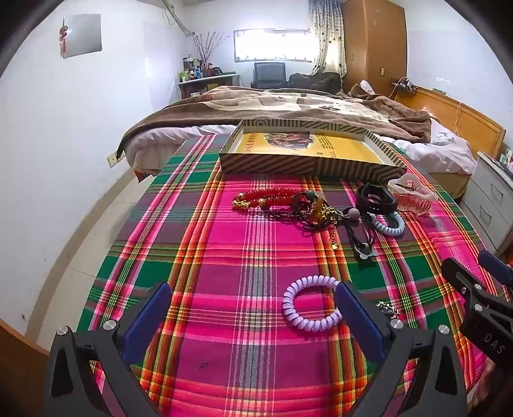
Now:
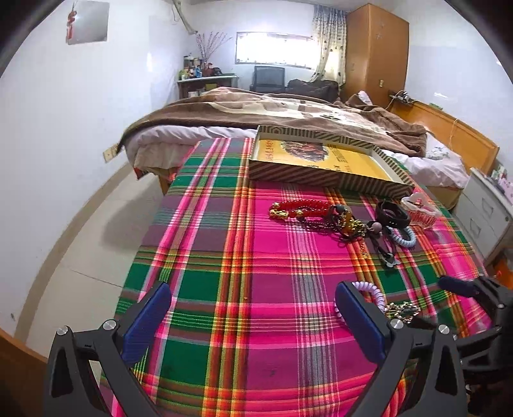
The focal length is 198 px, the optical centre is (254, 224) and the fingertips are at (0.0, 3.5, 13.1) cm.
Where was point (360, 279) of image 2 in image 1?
[323, 272]
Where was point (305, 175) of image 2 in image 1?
[278, 164]
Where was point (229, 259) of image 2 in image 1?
[183, 251]
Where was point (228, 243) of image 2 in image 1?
[186, 235]
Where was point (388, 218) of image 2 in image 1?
[369, 203]
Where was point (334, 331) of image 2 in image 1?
[278, 330]
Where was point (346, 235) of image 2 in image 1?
[314, 224]
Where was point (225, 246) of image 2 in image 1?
[183, 238]
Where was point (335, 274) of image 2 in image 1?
[293, 266]
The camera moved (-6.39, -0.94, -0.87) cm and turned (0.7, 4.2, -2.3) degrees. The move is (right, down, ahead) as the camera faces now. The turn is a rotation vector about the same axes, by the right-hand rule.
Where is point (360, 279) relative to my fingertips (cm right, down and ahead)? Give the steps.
Same point in image 1: (323, 272)
Lens distortion: too large to triangulate
Depth ≈ 18.3 cm
Right of the camera ≈ 11.3 cm
Down from the camera ≈ 5.8 cm
From the fingertips = (right, down, depth) - fingertips = (11.3, 5.8, 18.3) - (0.0, 3.5, 13.1) = (11.3, 2.3, 5.2) cm
Between the fingers? no
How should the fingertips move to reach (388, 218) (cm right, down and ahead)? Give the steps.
Same point in image 1: (369, 203)
Lens distortion: too large to triangulate
Depth ≈ 23.0 cm
Right of the camera ≈ 18.8 cm
Down from the camera ≈ -0.9 cm
From the fingertips = (right, down, depth) - fingertips = (18.8, -0.9, 23.0) - (0.0, 3.5, 13.1) = (18.8, -4.4, 9.9) cm
Between the fingers? no
